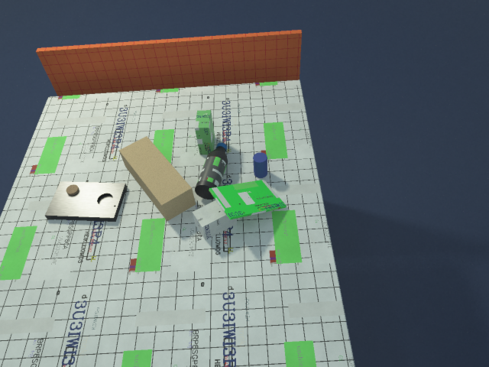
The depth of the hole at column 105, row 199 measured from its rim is 9 mm.
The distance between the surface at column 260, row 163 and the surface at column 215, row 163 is 124 mm.
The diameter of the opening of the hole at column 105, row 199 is 43 mm.
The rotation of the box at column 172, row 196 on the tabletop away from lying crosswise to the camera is 54°.
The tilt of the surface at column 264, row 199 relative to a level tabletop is 24°.
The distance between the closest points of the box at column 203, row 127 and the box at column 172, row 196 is 107 mm.
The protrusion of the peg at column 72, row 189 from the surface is 7 mm.
